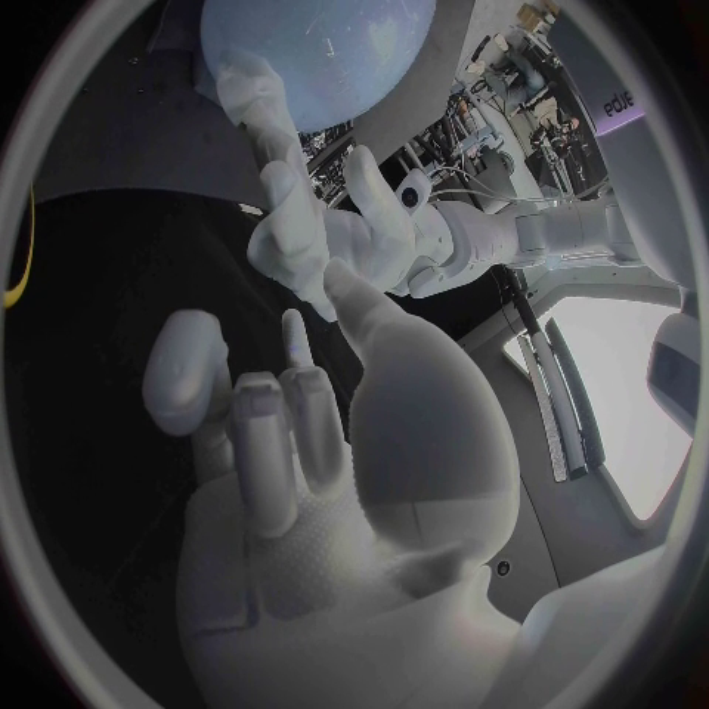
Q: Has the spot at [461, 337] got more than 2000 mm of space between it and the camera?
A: Yes.
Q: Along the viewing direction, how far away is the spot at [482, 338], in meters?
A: 2.254
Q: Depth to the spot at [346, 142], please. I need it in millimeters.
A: 382
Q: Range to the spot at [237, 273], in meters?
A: 0.687
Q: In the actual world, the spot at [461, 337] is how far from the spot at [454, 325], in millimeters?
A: 194
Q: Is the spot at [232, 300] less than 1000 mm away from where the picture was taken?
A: Yes.
